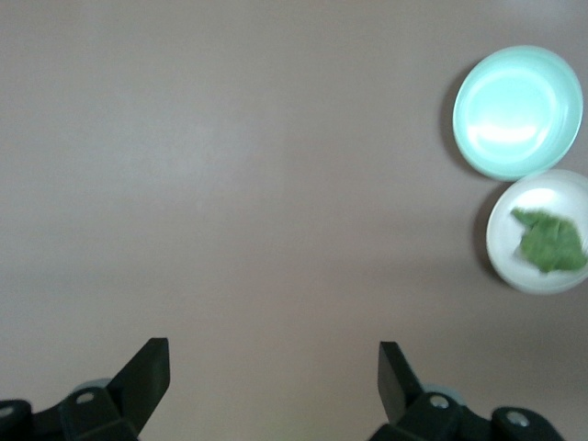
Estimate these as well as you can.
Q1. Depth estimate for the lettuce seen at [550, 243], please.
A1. 583 mm

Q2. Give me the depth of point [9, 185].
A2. 622 mm

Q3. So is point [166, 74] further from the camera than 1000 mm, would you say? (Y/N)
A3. N

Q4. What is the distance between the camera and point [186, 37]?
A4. 579 mm

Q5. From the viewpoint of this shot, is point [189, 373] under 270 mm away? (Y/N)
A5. N

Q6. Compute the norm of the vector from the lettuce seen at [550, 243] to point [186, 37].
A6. 689 mm

